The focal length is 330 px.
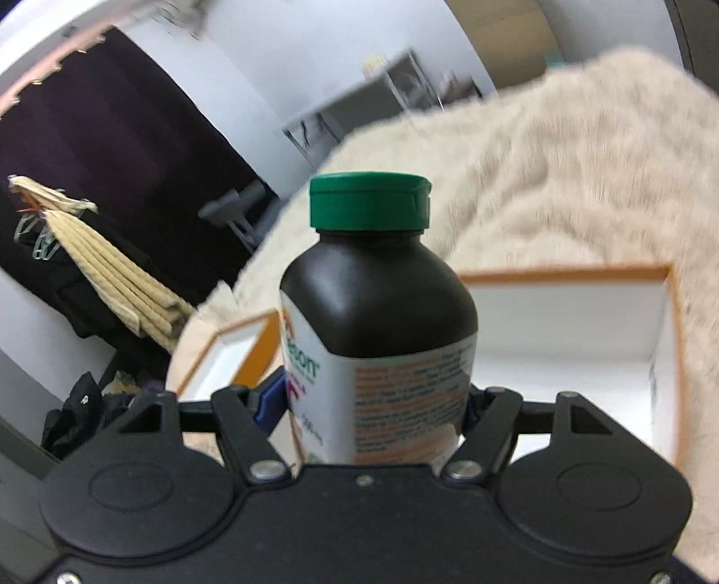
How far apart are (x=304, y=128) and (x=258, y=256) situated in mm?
1352

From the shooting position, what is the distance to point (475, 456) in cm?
6.1

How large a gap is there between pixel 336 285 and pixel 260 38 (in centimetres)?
264.4

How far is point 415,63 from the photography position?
159.5 centimetres

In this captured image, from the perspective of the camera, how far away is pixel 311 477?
0.054m

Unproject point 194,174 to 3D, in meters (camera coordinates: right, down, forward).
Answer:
(-1.121, -0.770, 1.844)

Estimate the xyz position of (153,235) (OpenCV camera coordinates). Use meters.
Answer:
(-1.230, -0.338, 1.610)

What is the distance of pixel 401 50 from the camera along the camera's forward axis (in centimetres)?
158.5

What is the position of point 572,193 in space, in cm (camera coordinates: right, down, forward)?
(27.1, -13.3, 36.8)

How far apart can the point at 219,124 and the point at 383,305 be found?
2597 mm

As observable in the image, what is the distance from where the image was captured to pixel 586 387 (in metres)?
0.227

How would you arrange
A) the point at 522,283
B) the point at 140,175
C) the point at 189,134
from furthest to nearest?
1. the point at 189,134
2. the point at 140,175
3. the point at 522,283

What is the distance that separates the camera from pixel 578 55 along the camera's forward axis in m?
1.098

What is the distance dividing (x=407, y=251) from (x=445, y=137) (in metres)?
1.024

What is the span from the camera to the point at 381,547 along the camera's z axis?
39mm

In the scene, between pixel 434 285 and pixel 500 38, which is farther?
pixel 500 38

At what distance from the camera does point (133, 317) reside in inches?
50.12

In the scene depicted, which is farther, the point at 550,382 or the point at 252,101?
the point at 252,101

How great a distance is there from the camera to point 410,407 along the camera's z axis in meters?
0.082

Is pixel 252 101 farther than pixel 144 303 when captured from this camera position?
Yes

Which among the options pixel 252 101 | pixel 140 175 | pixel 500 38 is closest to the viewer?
pixel 500 38

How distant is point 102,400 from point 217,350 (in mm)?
764

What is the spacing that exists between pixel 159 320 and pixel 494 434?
167.2cm
